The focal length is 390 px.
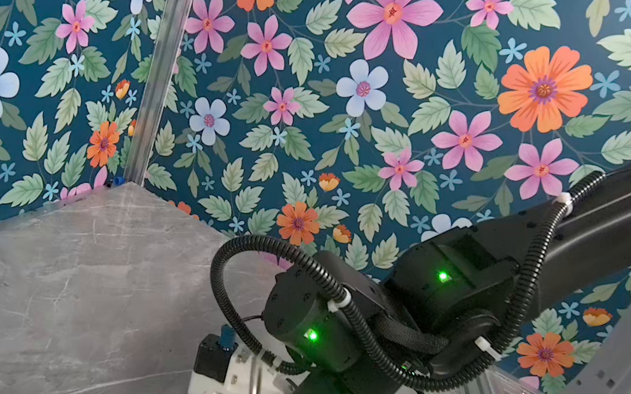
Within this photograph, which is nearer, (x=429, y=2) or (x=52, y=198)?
(x=52, y=198)

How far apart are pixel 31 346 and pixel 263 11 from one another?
61.4 centimetres

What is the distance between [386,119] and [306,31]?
204 millimetres

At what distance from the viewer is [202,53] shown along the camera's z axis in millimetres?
750

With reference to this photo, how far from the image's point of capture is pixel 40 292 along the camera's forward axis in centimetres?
42.6

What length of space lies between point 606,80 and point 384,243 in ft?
1.308

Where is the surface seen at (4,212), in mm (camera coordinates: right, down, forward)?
(-464, 21, 518)

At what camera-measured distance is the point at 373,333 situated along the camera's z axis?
279 millimetres

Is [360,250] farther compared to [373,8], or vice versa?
[360,250]

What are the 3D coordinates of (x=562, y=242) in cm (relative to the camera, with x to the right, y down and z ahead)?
(15.9, 2.9, 28.6)

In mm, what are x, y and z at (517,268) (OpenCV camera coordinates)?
(130, 45, 281)

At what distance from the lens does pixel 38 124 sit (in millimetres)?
525

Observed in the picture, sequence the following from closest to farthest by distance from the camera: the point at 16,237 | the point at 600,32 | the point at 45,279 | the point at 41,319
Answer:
the point at 41,319 < the point at 45,279 < the point at 16,237 < the point at 600,32

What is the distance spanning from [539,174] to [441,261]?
480mm

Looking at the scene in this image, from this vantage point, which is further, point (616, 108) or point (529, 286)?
point (616, 108)

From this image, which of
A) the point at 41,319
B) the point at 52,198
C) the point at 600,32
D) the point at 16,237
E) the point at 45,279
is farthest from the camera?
the point at 600,32

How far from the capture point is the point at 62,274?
46.7cm

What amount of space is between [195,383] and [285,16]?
601 mm

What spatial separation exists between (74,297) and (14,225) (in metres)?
0.161

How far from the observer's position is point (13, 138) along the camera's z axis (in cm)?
48.9

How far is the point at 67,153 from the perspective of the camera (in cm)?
60.2

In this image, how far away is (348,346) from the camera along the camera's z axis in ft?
0.912

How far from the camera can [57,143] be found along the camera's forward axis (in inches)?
22.59
